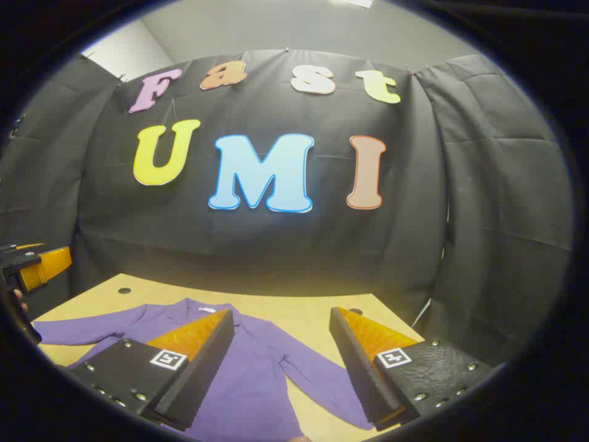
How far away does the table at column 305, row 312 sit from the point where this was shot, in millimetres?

I'd say 577 mm.

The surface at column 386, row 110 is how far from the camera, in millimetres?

Estimated at 659 mm.

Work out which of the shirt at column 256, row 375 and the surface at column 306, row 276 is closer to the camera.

Looks like the shirt at column 256, row 375.

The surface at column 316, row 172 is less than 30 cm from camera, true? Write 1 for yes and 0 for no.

0

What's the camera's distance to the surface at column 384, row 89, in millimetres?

Approximately 653 mm.

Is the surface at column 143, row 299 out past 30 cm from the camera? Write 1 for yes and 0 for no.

1

